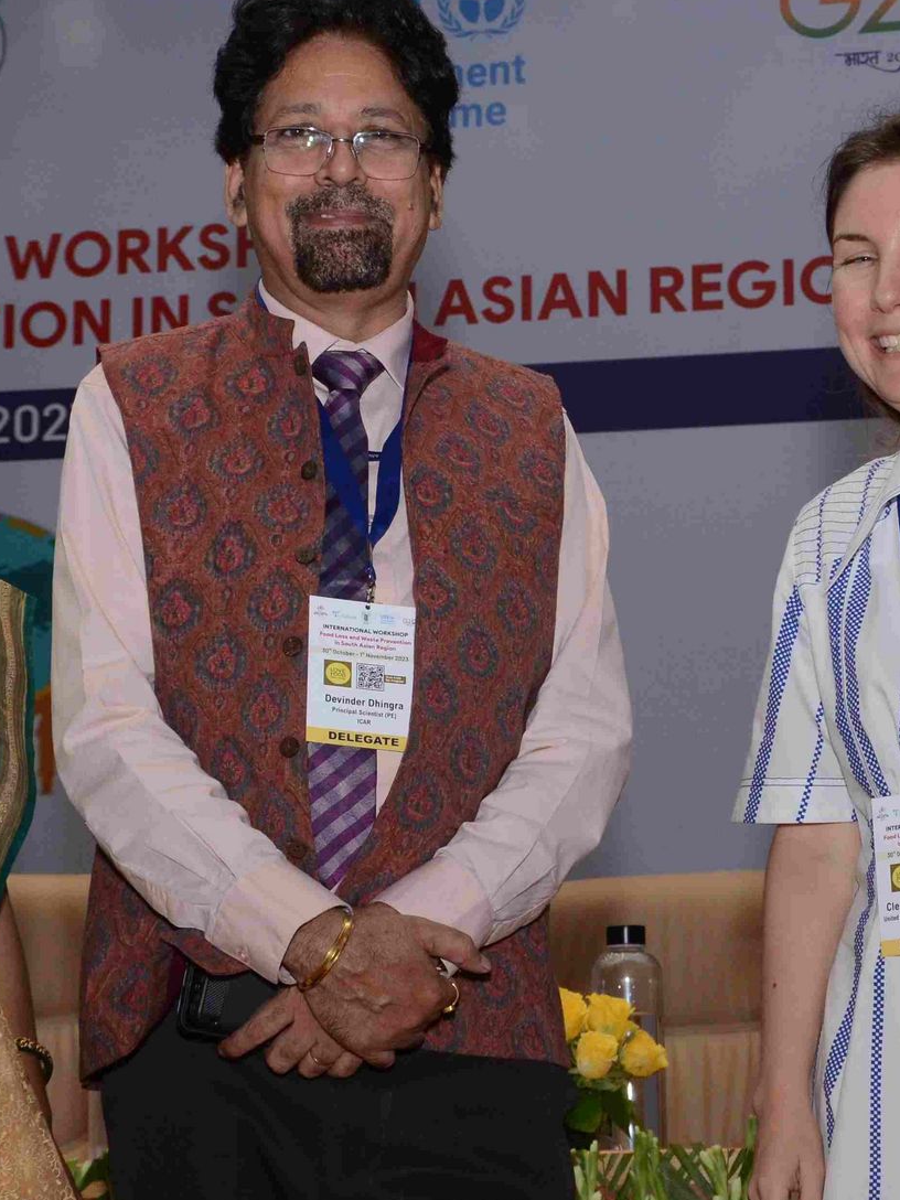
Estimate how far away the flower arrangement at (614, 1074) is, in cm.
287.9
